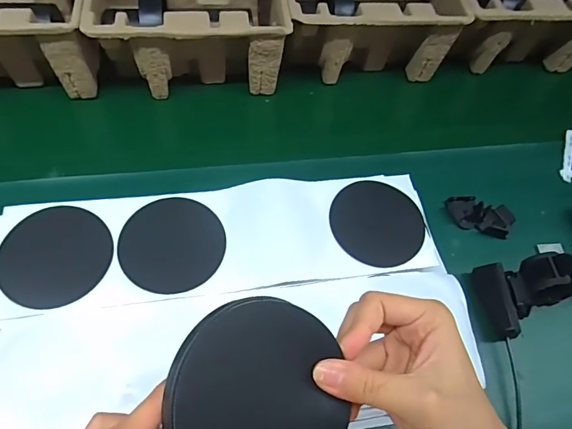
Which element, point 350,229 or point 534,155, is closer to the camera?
point 350,229

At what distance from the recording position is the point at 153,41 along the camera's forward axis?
469 millimetres

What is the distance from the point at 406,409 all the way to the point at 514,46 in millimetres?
598

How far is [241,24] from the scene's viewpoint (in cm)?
47.5

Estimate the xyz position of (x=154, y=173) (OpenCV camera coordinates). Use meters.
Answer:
(-0.160, -0.050, 0.518)

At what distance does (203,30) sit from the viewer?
46.8 cm

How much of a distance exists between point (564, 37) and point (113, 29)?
2.000 ft

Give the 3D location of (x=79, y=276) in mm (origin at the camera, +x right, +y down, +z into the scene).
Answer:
(-177, 54, 367)

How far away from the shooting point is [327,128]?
647mm

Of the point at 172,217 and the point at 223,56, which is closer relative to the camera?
the point at 172,217

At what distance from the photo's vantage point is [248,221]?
0.413 metres

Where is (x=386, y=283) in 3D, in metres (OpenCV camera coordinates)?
(0.094, 0.064, 0.399)

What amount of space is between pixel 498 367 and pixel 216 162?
438mm

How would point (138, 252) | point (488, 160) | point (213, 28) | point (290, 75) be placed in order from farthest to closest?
point (290, 75)
point (488, 160)
point (213, 28)
point (138, 252)

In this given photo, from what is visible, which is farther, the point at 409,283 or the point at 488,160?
the point at 488,160

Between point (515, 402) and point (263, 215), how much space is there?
28.9 cm

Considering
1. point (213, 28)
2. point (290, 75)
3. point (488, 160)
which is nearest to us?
point (213, 28)

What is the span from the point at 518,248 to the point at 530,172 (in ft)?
0.417

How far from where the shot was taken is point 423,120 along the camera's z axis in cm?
65.0

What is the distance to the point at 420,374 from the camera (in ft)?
0.737

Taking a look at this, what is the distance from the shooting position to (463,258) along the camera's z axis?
46.3cm

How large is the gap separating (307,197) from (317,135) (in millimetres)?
246

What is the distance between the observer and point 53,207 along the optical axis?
398 mm
